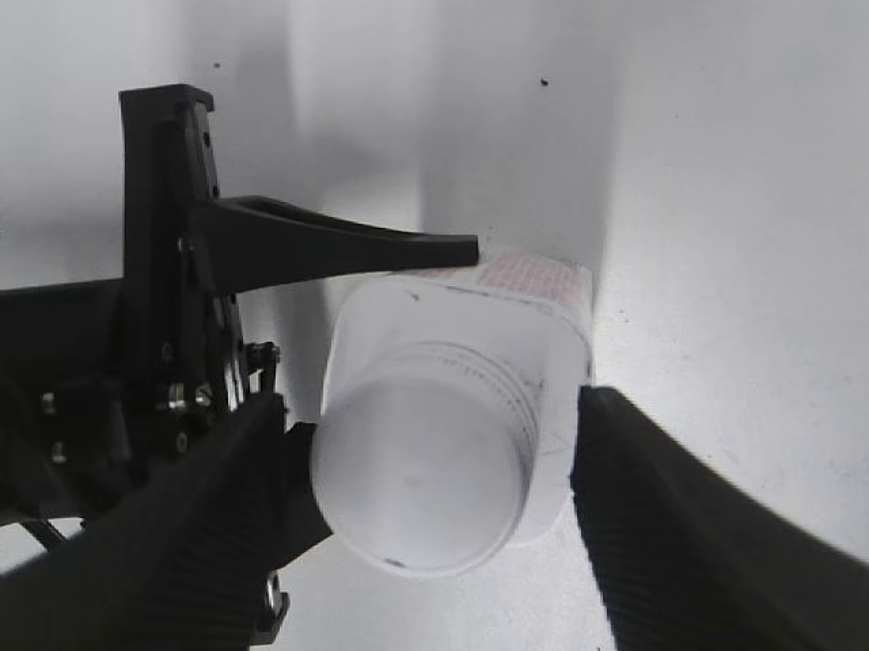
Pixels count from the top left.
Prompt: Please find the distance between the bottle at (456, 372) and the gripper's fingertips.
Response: My estimate: 1.5 cm.

